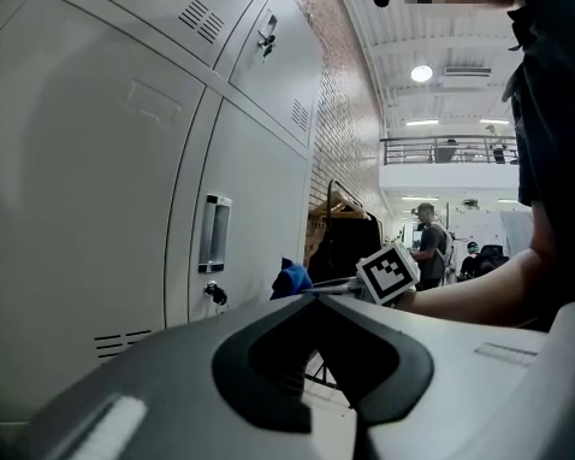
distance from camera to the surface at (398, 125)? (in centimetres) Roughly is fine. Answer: 449 centimetres.
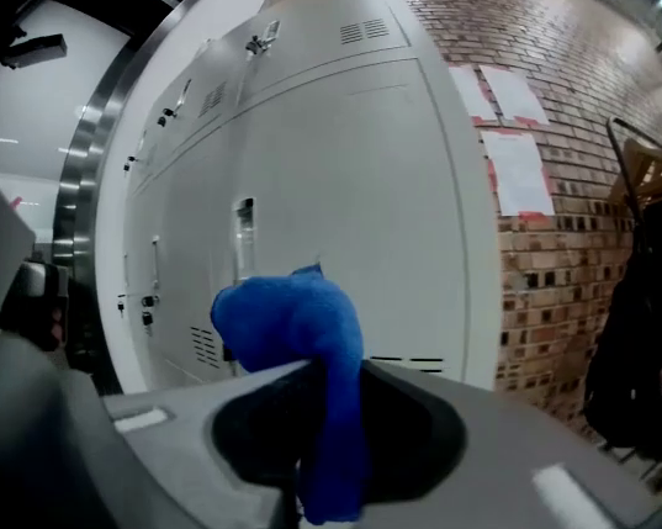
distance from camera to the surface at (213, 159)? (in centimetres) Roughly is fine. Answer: 24 centimetres.
